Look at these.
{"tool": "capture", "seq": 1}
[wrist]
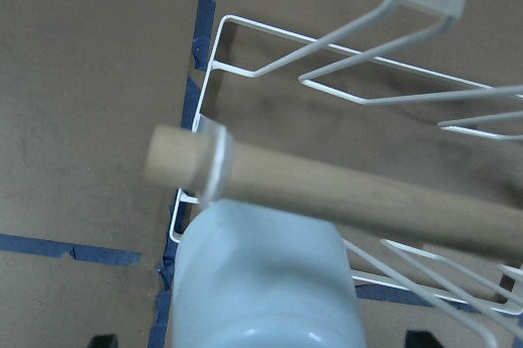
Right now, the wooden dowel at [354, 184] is 0.08 m from the gripper tips.
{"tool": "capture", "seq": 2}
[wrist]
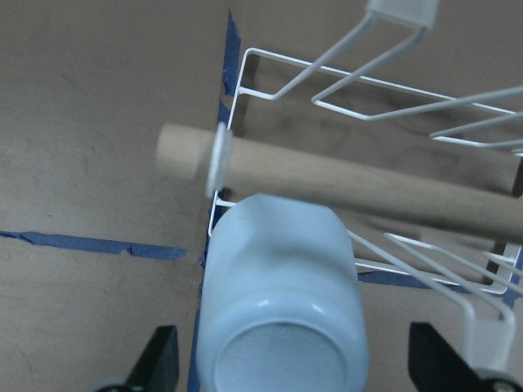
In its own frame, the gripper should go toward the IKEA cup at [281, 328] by 0.01 m to the left and 0.02 m up.
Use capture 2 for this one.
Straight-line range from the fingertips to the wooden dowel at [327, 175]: 0.09 m.
